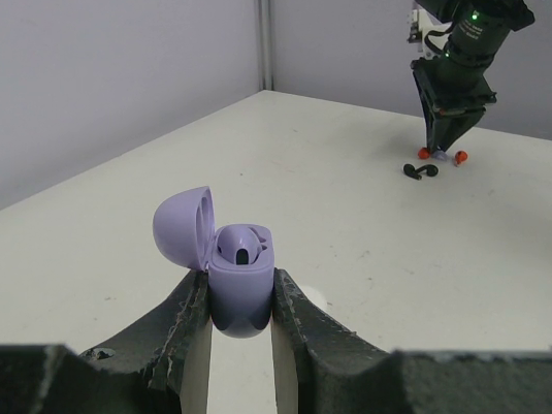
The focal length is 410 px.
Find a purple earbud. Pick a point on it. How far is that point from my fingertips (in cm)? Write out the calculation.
Where the fingertips would meet: at (242, 279), depth ≈ 14.9 cm
Purple earbud: at (235, 254), depth ≈ 12.1 cm
Forward = object depth - fingertip depth = 12.1 - 14.9 = -2.8 cm
Right of the fingertips ≈ -0.2 cm
Down from the fingertips ≈ -1.1 cm
Straight-line distance = √(forward² + right² + down²) = √((-2.8)² + (-0.2)² + (-1.1)²) = 3.0 cm
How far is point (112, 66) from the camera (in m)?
0.671
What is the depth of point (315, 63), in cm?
86.2
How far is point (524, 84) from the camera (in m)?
0.637
